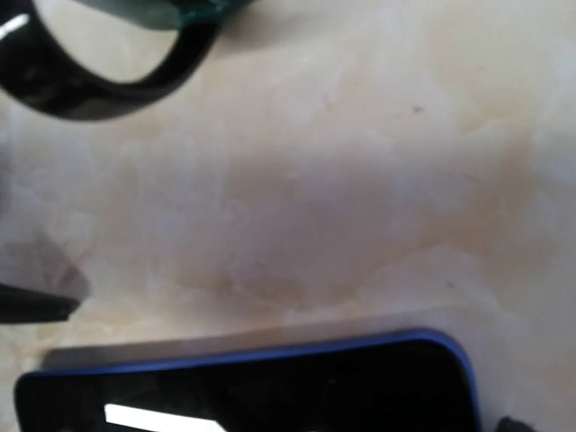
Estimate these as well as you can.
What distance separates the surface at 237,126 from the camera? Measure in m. 0.12 metres.
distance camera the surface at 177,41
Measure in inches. 4 inches.
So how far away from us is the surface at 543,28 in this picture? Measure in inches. 4 inches.
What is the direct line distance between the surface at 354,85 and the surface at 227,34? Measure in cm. 4 centimetres.
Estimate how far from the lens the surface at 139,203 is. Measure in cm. 13 centimetres.
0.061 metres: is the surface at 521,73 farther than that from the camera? Yes.
